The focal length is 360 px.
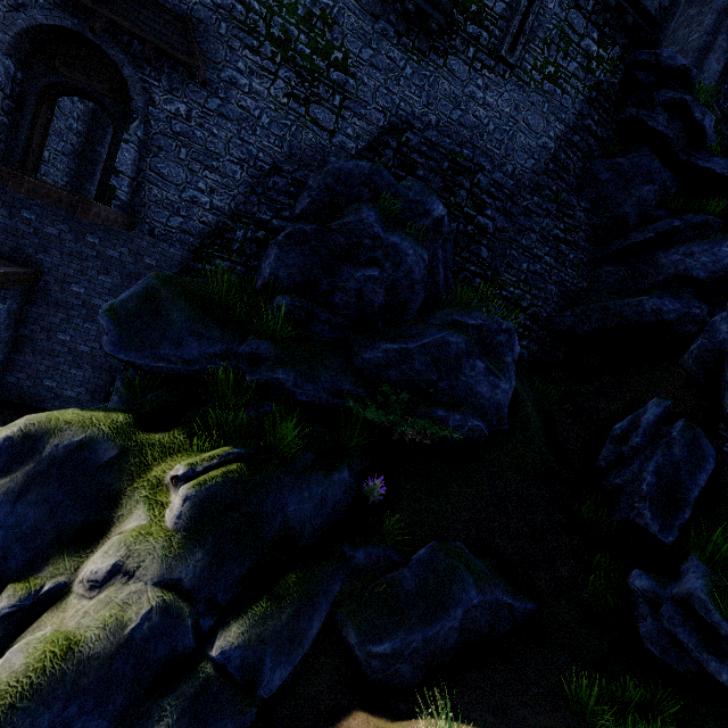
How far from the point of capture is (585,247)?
48.4ft

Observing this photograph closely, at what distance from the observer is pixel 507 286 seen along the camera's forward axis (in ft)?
45.8

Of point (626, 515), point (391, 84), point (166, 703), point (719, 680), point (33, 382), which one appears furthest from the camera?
point (391, 84)

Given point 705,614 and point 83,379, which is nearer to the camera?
point 705,614

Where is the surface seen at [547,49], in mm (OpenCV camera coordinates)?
(6549, -11213, 12977)

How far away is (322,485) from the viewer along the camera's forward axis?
6.50 meters

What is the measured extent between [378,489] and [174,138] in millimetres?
11119

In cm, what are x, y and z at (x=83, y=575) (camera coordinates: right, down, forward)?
(-352, 265, 457)

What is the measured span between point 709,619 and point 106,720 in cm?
762

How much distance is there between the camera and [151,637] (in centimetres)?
425

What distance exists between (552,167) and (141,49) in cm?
1390

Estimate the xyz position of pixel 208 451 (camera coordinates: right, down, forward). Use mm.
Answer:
(-2579, 1446, 6047)

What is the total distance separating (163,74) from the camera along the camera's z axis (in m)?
10.0

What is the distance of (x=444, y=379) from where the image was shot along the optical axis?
8766mm

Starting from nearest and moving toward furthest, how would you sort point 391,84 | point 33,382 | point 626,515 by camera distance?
point 626,515
point 33,382
point 391,84

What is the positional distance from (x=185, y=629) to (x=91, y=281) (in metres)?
10.2

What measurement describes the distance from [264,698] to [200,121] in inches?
521

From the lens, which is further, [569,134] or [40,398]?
[569,134]

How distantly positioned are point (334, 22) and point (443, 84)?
3865 millimetres

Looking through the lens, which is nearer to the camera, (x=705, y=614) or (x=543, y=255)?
(x=705, y=614)

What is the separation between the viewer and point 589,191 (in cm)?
1445

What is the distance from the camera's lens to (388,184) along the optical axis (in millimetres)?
10141

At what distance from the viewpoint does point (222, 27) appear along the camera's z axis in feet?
33.3
